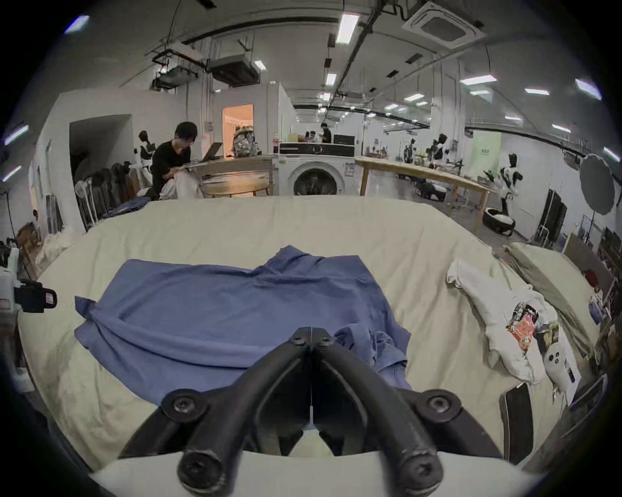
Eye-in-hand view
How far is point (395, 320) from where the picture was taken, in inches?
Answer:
10.3 in
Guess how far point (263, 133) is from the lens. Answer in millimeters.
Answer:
5182 mm
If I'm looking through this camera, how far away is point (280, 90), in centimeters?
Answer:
456.9 cm
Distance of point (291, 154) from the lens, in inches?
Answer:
49.7 in
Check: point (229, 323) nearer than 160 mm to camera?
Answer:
nope
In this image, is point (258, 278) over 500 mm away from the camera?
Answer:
nope
